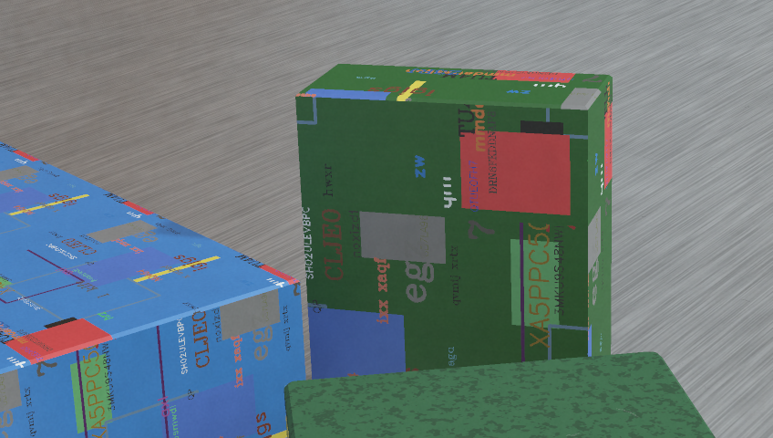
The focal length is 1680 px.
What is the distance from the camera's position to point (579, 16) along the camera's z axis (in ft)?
2.962

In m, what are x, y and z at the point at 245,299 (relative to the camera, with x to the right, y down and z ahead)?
(-0.033, 0.019, 0.398)

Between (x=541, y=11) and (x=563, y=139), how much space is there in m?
0.528

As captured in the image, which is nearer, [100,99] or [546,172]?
[546,172]

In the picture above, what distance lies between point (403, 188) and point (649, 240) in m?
0.178

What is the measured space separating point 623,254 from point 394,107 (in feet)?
0.569

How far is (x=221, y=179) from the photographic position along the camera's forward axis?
65.7cm

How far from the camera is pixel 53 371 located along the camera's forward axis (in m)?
0.370

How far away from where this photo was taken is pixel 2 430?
0.365 meters

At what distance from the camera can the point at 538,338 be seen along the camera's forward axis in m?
0.421

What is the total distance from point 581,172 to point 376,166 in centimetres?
5.2

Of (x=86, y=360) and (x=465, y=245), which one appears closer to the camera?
(x=86, y=360)

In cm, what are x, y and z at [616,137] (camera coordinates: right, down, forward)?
(9.4, -3.3, 69.0)

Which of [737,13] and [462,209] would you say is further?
[737,13]

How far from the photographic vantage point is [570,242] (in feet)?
1.343

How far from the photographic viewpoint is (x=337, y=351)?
1.443ft

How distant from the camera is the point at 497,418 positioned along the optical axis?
0.364 meters
